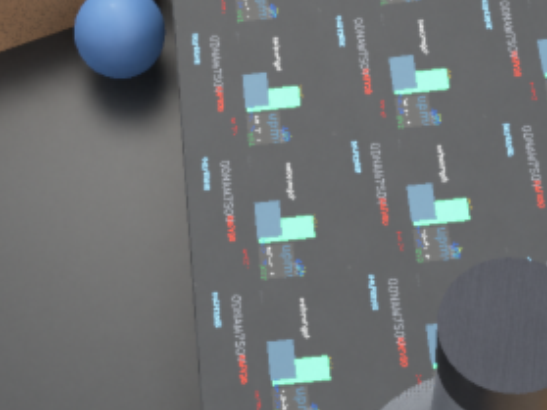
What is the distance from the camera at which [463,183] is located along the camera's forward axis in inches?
24.59

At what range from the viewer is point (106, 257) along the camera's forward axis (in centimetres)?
67.7

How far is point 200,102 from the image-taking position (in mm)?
651

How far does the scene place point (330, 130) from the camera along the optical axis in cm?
64.0

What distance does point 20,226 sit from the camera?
68.7cm

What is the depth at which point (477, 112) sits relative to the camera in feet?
2.097

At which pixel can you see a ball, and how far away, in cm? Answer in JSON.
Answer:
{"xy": [120, 32], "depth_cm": 68.7}

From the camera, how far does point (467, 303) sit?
12.83 inches
